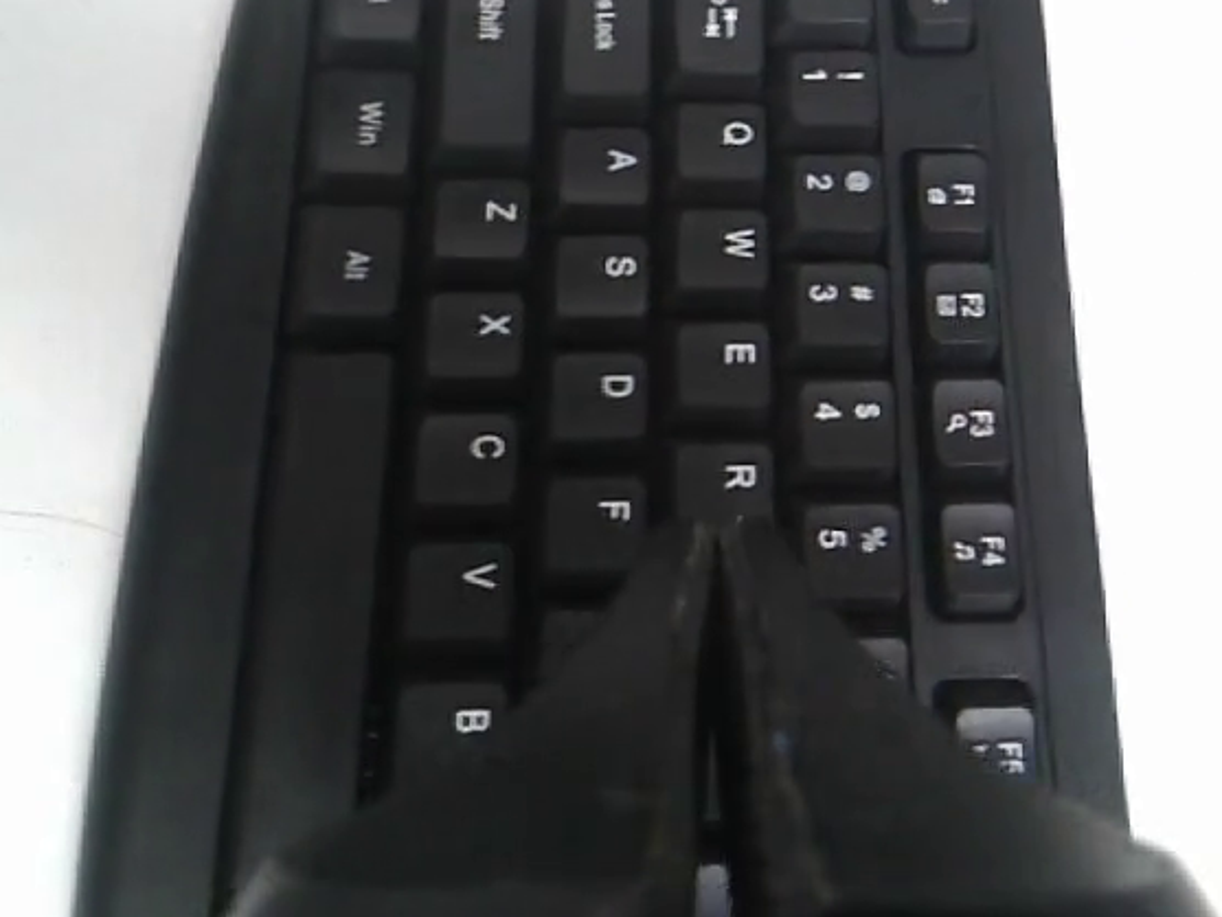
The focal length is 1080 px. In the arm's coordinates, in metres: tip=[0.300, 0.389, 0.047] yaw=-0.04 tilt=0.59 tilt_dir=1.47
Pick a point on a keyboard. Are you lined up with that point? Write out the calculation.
Keyboard: pixel (505, 66)
Where the gripper would land: (695, 648)
Error right in the image ≈ -0.032 m
Error up in the image ≈ 0.089 m
Image right, in the arm's axes = (cos(yaw), sin(yaw)) = (cos(-0.04), sin(-0.04)) = (0.999, -0.040)
Image up, in the arm's axes = (-sin(yaw), cos(yaw)) = (0.040, 0.999)
Move = error right * image right + error up * image up = -0.032 * (0.999, -0.040) + 0.089 * (0.040, 0.999) = (-0.028, 0.090) m
Target = tip + move = (0.300, 0.389) + (-0.028, 0.090) = (0.272, 0.479) m
Length of the move = sqrt((-0.028)^2 + 0.090^2) = 0.094 m
Lined up (within 0.02 m)? 0.094 >= 0.02, so no
